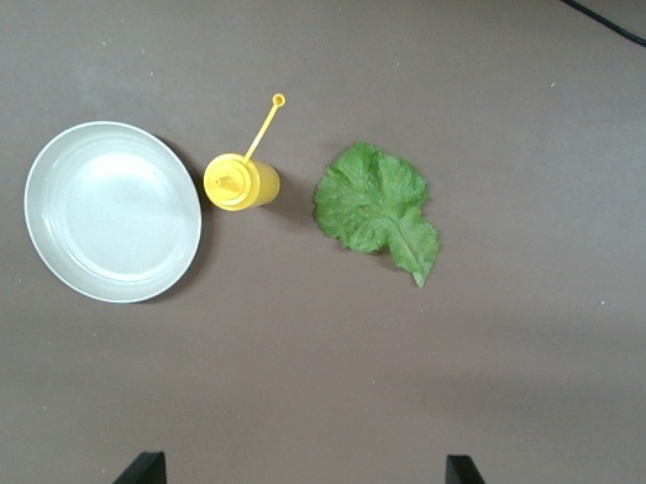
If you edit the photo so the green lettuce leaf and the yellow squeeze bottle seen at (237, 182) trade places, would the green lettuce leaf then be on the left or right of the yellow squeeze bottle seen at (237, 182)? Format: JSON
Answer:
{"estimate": "left"}
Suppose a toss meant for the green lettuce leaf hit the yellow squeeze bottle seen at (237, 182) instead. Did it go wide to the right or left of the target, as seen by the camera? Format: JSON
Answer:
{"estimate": "left"}
